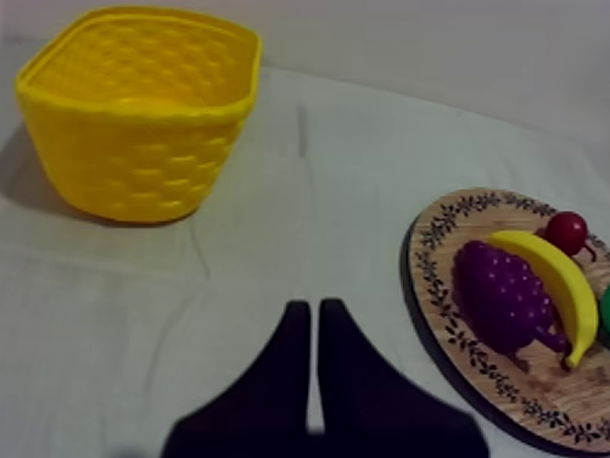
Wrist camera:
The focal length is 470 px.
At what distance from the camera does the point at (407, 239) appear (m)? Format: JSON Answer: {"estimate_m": 0.452}
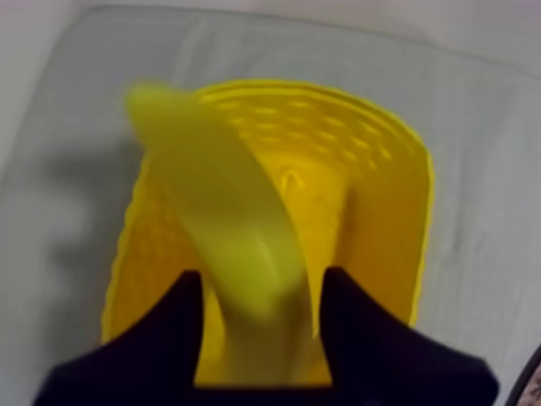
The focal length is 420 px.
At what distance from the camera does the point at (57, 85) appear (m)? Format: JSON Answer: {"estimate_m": 0.421}
